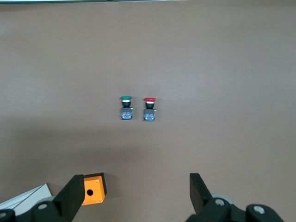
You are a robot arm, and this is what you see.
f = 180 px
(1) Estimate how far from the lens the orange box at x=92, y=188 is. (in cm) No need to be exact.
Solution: I'd say 59 centimeters.
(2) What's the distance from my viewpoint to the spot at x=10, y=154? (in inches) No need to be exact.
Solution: About 25 inches from the camera.
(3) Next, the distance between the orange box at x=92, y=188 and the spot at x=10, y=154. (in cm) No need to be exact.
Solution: About 34 centimeters.
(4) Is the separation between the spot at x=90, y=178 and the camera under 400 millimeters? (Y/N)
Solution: N.
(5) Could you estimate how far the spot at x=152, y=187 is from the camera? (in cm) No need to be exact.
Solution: Looks like 65 centimeters.
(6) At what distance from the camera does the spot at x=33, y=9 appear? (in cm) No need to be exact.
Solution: I'd say 61 centimeters.
